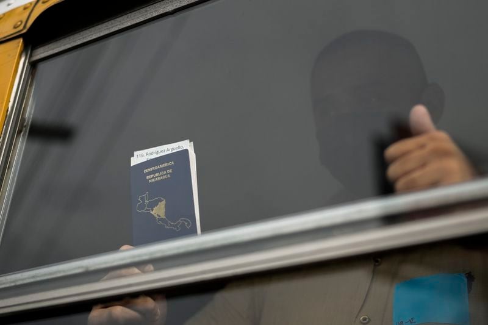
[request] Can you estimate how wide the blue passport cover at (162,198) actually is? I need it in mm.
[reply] about 88 millimetres
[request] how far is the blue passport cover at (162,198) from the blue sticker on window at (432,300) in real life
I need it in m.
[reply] about 0.395 metres
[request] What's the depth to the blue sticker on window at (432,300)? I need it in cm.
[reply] about 101.8 centimetres
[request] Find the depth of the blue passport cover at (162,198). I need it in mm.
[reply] about 1195 millimetres
